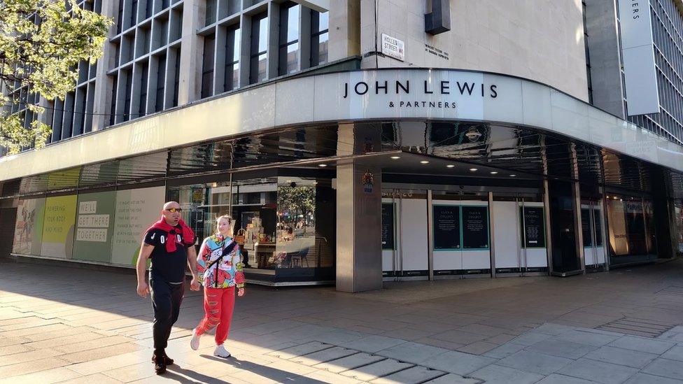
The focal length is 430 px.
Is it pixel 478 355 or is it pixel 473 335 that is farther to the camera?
pixel 473 335

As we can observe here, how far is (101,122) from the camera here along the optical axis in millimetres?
19250

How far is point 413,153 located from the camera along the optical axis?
956 centimetres

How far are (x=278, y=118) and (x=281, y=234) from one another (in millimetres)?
4457

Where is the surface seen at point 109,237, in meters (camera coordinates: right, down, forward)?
(-8.95, 1.75, 16.42)

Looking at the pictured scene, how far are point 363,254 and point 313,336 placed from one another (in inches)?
174

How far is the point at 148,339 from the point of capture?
236 inches

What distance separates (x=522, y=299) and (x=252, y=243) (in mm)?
6921

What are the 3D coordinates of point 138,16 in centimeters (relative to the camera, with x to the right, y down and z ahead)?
(-867, -749, 1816)

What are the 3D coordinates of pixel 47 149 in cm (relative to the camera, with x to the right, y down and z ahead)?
(-1034, -150, 1500)

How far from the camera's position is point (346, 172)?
10578 mm

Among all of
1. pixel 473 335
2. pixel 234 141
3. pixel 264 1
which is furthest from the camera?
pixel 264 1

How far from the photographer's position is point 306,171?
451 inches

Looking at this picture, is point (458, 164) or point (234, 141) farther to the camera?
point (458, 164)

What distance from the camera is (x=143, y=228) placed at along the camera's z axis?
15242 millimetres

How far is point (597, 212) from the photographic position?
1587cm

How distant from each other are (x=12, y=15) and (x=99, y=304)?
7853 millimetres

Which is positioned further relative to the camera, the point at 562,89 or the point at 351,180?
the point at 562,89

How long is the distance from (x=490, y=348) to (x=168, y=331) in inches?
154

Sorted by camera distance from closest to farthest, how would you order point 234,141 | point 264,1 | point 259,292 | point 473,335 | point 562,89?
point 473,335 → point 234,141 → point 259,292 → point 264,1 → point 562,89

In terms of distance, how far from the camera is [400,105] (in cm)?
700

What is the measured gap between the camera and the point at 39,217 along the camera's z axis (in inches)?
807

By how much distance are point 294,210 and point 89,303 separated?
5.07 meters
